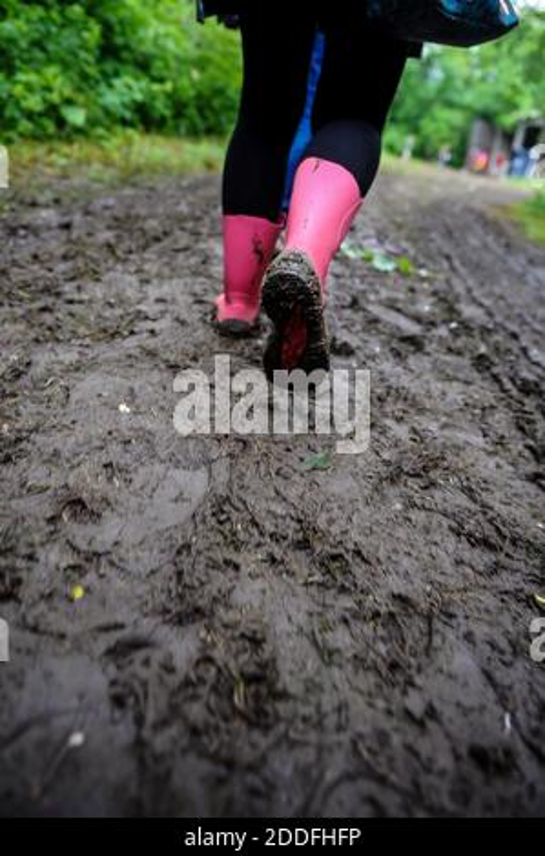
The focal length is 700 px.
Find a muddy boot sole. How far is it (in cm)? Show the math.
Location: (296, 308)
Opposite edges: (288, 250), (299, 368)
Apparent span = sqrt((299 - 288)**2 + (368 - 250)**2) = 119 px
Physical span ~ 17.3 cm
Distance from the camera = focal length * physical span / apparent span = 700 * 17.3 / 119 = 101.8 cm
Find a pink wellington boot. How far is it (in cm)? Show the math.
Location: (308, 266)
Opposite edges: (287, 368), (329, 161)
Apparent span = sqrt((329 - 287)**2 + (368 - 161)**2) = 211 px
Physical span ~ 32.3 cm
Distance from the camera = focal length * physical span / apparent span = 700 * 32.3 / 211 = 107.2 cm
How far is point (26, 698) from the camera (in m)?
0.754
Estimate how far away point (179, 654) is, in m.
0.810
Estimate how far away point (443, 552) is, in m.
1.008
